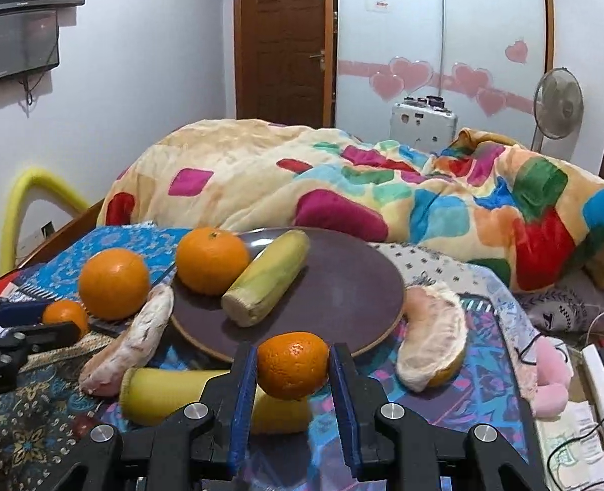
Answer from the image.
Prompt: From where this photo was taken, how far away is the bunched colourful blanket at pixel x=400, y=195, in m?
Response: 0.56 metres

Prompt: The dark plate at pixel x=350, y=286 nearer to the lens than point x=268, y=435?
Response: No

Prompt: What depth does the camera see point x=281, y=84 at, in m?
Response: 2.46 metres

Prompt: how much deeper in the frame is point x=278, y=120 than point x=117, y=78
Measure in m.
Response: 1.33 metres

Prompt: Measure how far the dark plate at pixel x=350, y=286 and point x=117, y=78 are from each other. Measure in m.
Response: 1.74 metres

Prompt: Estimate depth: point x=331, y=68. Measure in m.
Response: 1.77 metres

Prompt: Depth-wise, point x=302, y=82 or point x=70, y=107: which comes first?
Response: Point x=70, y=107

